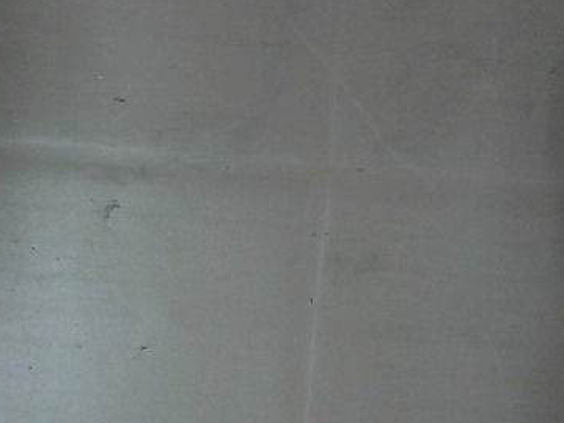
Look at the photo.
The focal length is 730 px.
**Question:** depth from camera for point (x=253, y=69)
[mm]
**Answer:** 405 mm

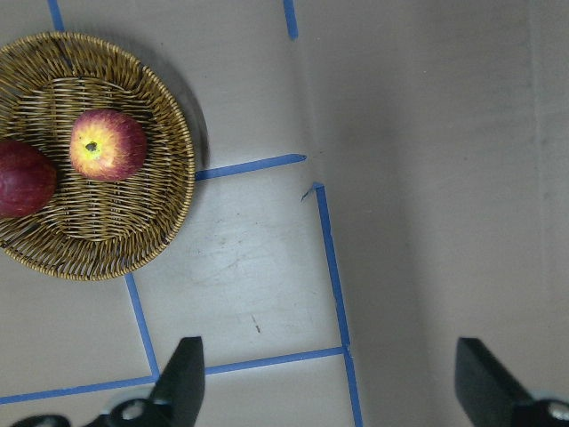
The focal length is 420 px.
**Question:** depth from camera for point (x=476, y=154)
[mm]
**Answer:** 445 mm

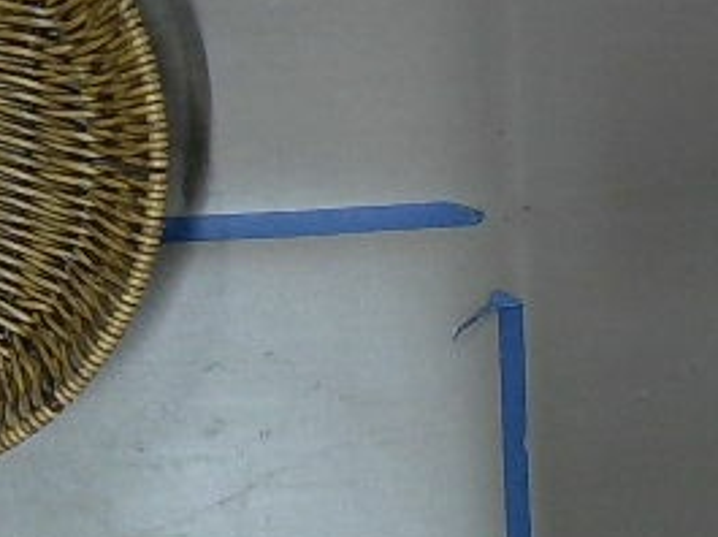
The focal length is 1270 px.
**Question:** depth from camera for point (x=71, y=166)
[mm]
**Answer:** 487 mm

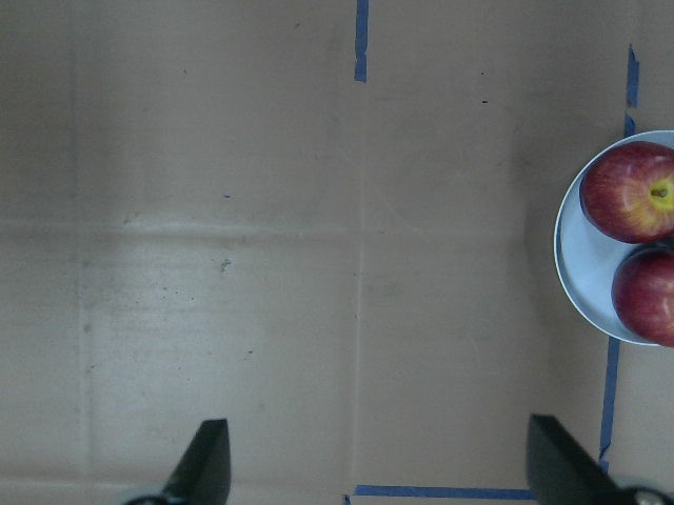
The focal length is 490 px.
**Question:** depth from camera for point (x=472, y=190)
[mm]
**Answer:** 429 mm

